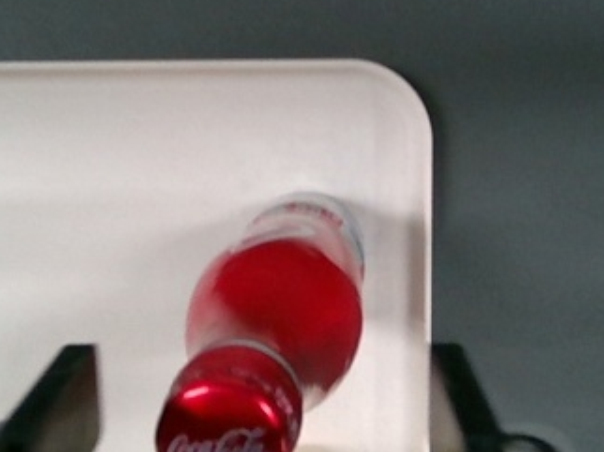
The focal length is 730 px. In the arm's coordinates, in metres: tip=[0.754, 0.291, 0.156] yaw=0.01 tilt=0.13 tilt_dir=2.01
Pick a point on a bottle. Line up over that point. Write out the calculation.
Bottle: pixel (276, 301)
Going straight down, the gripper lands at: (253, 371)
Offset right in the picture ≈ 0.002 m
Offset up in the picture ≈ 0.007 m
Picture right, in the arm's axes = (cos(yaw), sin(yaw)) = (cos(0.01), sin(0.01)) = (1.000, 0.010)
Picture up, in the arm's axes = (-sin(yaw), cos(yaw)) = (-0.010, 1.000)
Move = offset right × picture right + offset up × picture up = 0.002 × (1.000, 0.010) + 0.007 × (-0.010, 1.000) = (0.002, 0.007) m
Goal = tip + move = (0.754, 0.291) + (0.002, 0.007) = (0.756, 0.298) m
Length of the move = √(0.002² + 0.007²) = 0.007 m
Already lined up (within 0.02 m)? 0.007 < 0.02, so yes
